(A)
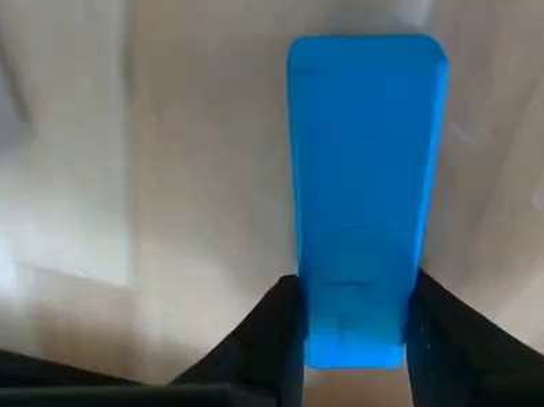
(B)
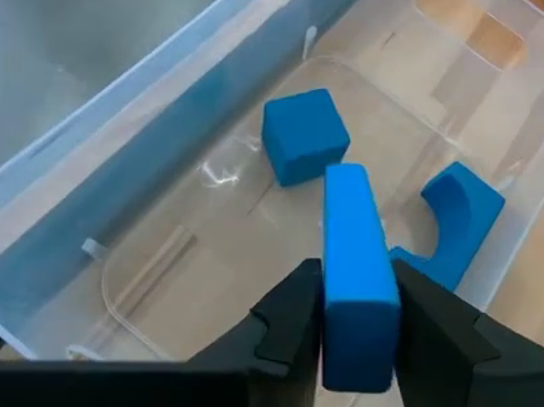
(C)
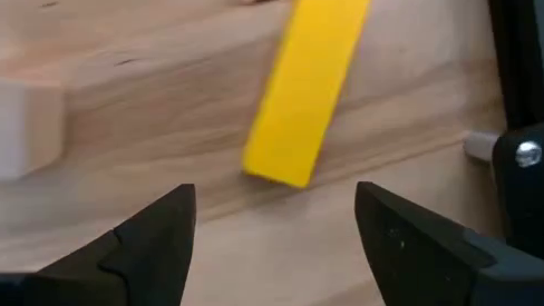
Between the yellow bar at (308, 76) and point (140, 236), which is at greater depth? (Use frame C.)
the yellow bar at (308, 76)
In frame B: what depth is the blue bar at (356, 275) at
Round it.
roughly 3 inches
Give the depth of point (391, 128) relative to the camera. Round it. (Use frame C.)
roughly 6 inches
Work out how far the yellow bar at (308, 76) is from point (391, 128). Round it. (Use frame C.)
roughly 2 inches
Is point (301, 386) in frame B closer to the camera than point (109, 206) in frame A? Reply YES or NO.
YES
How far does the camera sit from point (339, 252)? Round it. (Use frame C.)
roughly 6 inches
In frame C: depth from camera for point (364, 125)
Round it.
roughly 6 inches
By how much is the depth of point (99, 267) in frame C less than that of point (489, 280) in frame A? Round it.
2 inches
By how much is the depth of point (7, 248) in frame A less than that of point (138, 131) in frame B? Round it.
1 inch
